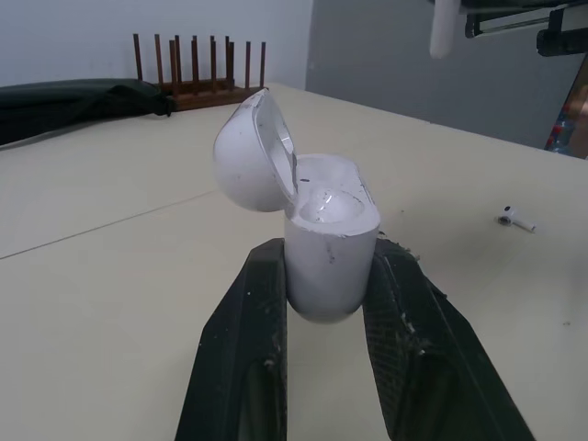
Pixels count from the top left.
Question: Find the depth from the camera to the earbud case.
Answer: 7.3 centimetres

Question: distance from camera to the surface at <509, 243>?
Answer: 28.1 centimetres

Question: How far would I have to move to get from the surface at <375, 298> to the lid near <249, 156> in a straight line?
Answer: 4.0 centimetres

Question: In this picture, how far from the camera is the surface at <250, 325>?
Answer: 6.3 centimetres

